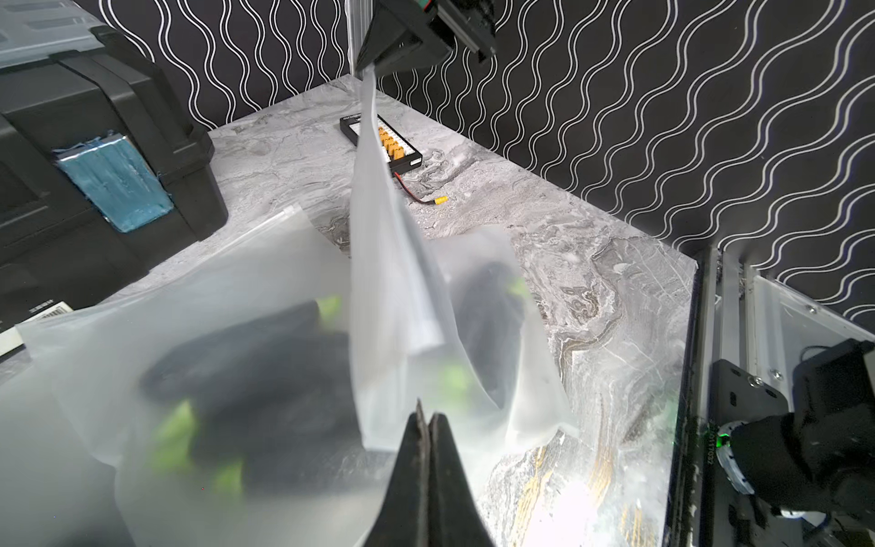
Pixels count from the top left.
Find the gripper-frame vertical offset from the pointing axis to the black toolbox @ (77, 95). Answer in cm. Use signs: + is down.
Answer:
-8.7
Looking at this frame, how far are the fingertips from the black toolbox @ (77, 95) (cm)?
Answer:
31.6
